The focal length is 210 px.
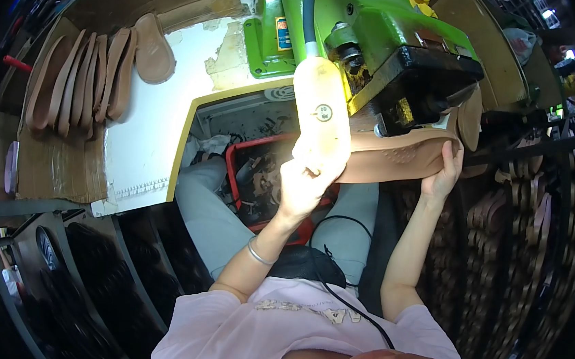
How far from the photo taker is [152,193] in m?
0.385

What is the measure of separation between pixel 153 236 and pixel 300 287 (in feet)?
2.085

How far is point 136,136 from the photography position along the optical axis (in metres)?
0.386

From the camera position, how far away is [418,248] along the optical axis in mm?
347

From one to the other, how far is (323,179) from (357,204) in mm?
366

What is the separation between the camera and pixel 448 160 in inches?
11.20

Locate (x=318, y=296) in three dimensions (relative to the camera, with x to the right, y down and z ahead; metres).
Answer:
(0.053, 0.206, 0.327)

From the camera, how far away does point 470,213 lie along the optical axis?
0.592 m

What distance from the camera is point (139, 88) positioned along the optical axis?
1.270 feet

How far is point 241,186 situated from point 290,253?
0.539 meters

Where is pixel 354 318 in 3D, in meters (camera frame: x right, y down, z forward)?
(0.100, 0.212, 0.257)

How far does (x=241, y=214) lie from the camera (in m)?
1.000

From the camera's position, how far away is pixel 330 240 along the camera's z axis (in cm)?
54.8

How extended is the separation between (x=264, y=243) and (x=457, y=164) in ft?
1.247

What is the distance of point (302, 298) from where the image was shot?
32.5 centimetres

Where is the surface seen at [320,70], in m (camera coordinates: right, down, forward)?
(0.022, -0.074, 0.128)
